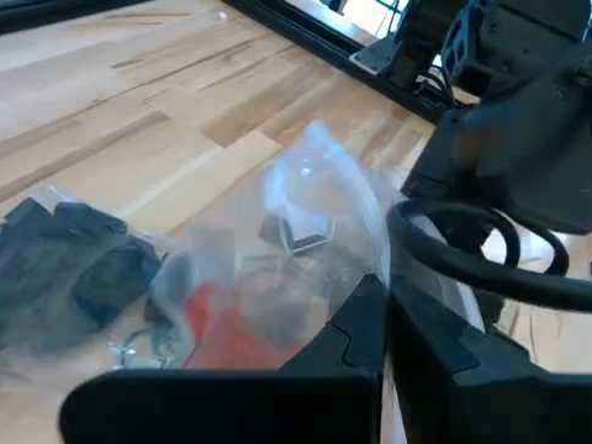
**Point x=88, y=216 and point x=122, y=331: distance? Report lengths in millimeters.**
Around 86 mm

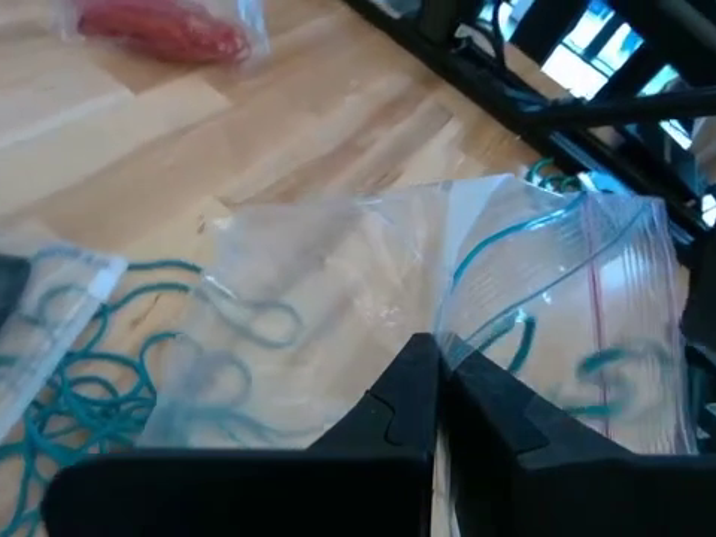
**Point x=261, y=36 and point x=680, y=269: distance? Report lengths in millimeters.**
Around 451 mm

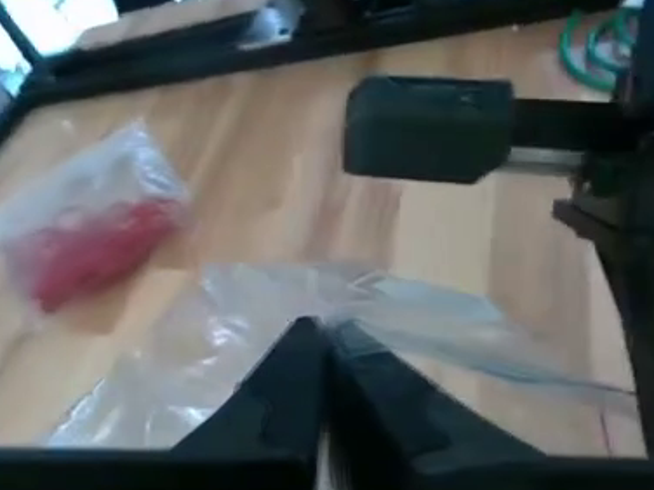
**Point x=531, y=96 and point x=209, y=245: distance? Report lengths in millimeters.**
Around 236 mm

